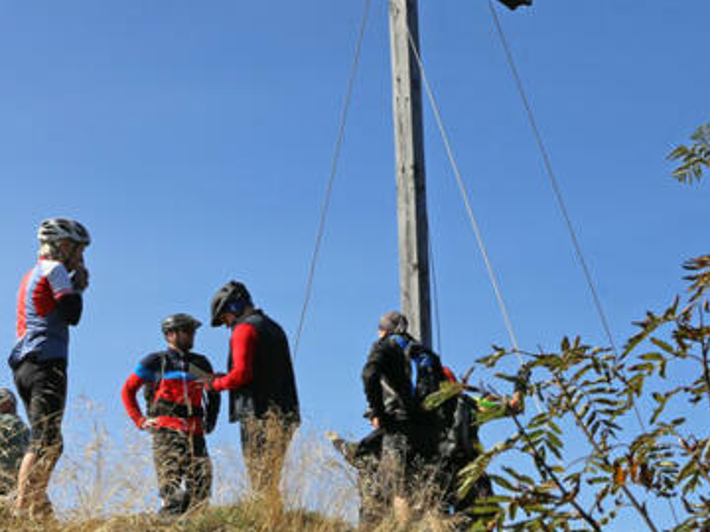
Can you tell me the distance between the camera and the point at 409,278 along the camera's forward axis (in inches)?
392

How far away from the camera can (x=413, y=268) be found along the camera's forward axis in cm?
995

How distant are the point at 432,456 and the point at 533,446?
597 cm

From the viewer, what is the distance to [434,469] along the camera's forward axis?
8.68 metres

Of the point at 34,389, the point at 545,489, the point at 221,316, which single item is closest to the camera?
the point at 545,489

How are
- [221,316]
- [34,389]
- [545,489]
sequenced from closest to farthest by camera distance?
[545,489]
[34,389]
[221,316]

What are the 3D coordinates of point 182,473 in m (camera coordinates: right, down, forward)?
(-1.10, 1.33, 8.34)

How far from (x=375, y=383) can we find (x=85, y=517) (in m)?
3.45

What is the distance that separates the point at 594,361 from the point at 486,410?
331 millimetres

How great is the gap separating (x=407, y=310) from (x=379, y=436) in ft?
3.42

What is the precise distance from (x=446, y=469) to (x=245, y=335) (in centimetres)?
169

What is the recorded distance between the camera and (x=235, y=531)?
7.47 m

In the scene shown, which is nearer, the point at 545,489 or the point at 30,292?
the point at 545,489

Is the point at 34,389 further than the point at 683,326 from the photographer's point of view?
Yes

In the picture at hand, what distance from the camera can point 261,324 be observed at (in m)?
8.94

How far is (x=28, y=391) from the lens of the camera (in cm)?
769

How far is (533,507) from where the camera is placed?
10.9 ft

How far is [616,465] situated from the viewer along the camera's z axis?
3469 millimetres

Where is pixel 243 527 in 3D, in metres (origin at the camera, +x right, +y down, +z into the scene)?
(-0.65, 1.50, 7.60)

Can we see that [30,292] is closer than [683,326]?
No

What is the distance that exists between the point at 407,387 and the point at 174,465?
69.0 inches

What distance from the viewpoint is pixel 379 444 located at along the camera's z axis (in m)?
9.44

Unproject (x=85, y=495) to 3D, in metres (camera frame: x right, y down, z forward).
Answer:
(-1.26, 1.08, 6.10)
